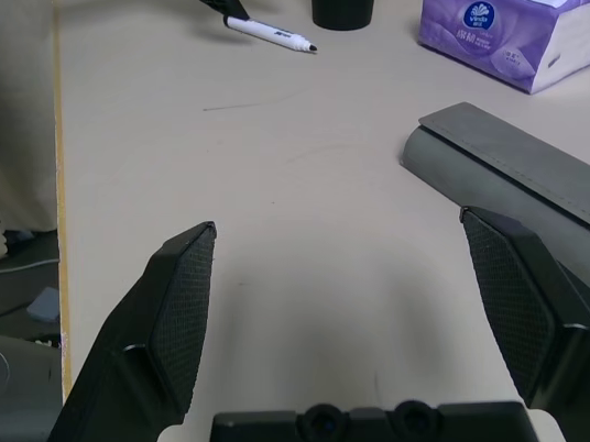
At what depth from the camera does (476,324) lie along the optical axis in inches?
7.41

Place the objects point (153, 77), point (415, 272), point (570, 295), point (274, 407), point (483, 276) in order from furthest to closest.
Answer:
1. point (153, 77)
2. point (415, 272)
3. point (274, 407)
4. point (483, 276)
5. point (570, 295)

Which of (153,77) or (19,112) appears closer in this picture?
(153,77)

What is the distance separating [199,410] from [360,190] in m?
0.15

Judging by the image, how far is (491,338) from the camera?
18.3 centimetres

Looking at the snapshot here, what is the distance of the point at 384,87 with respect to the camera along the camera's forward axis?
1.119 feet

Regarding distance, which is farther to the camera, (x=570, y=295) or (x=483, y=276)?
(x=483, y=276)

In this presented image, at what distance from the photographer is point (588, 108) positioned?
0.31 meters

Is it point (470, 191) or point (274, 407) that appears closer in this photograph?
point (274, 407)

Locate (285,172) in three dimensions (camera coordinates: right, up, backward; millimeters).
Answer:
(-6, 30, -268)

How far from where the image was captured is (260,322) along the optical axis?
0.19 m

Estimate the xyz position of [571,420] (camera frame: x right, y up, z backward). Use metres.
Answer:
(0.052, -0.038, -0.080)

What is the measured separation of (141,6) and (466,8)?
1.176 ft

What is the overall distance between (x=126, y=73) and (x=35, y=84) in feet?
2.77

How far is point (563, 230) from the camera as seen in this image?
0.19 metres

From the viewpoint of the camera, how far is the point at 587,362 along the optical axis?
2.96 inches

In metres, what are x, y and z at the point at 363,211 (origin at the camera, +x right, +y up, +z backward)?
(0.039, 0.005, -0.241)

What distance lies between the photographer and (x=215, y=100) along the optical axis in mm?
333

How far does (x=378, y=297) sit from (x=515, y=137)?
0.390 feet

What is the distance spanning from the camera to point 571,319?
0.08m

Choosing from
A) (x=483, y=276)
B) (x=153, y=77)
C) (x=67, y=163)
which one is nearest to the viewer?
(x=483, y=276)

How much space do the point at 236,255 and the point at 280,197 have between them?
48mm

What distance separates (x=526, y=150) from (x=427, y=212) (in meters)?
0.06
